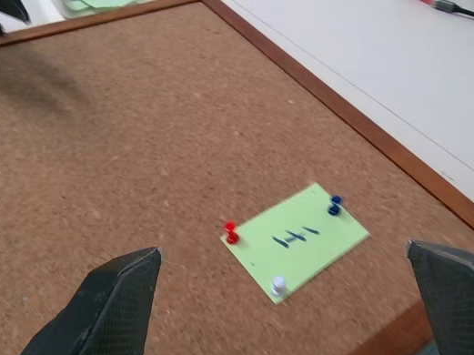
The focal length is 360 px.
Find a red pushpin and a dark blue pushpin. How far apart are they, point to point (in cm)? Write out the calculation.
Red pushpin: at (230, 232), depth ≈ 20.3 cm
Dark blue pushpin: at (335, 206), depth ≈ 21.7 cm
Offset in the image plane ≈ 6.4 cm
Depth offset = 21.7 - 20.3 = 1.4 cm
Distance = √(offset in the image plane² + depth offset²) = √(6.4² + 1.4²) = 6.6 cm
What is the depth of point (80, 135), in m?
0.247
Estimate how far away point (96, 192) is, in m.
0.219
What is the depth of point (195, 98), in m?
0.278
